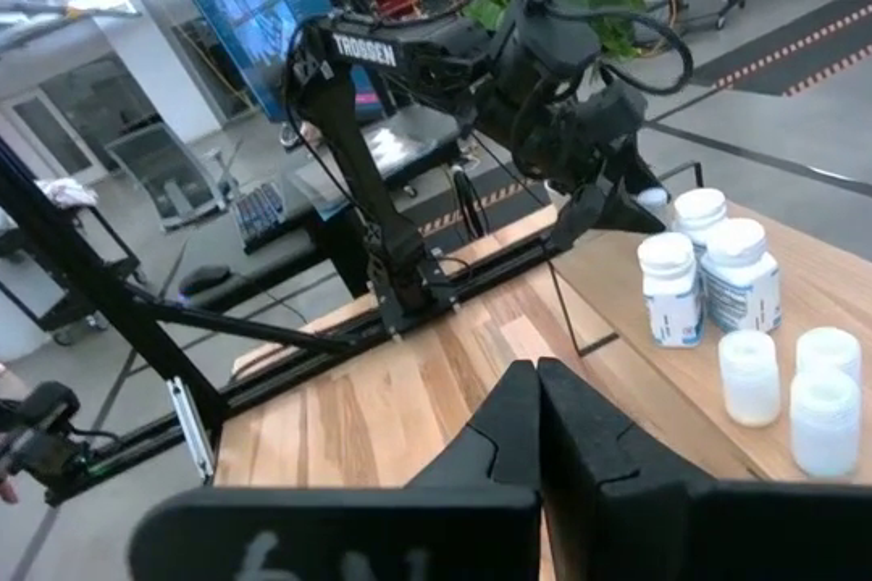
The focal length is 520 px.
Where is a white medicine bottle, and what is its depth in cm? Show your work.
Position in the image: (698, 207)
Opposite edges: (700, 189), (700, 259)
Apparent span = 259 - 189 = 70 px
Physical span ~ 5.9 cm
Distance from the camera = focal length * physical span / apparent span = 520 * 5.9 / 70 = 43.8 cm
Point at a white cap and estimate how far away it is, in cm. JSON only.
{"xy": [827, 346], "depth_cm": 30.4}
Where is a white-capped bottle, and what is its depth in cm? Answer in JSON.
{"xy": [750, 370], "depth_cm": 31.8}
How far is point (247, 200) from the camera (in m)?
1.566
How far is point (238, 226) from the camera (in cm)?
146.8
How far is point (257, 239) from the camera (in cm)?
129.0
